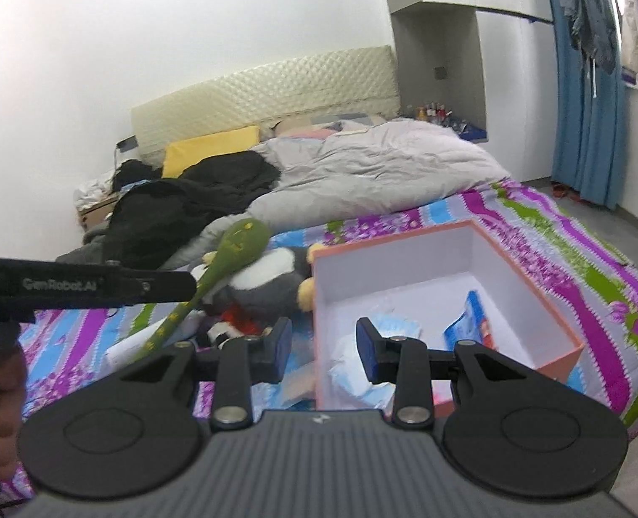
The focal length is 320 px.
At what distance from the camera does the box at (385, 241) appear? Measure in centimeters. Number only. 54.4
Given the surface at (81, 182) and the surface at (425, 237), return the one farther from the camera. surface at (81, 182)
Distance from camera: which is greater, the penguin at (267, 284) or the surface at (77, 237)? surface at (77, 237)
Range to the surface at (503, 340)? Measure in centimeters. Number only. 42.1
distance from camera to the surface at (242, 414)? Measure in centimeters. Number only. 6.3
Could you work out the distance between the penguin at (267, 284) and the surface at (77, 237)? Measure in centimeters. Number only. 187.5
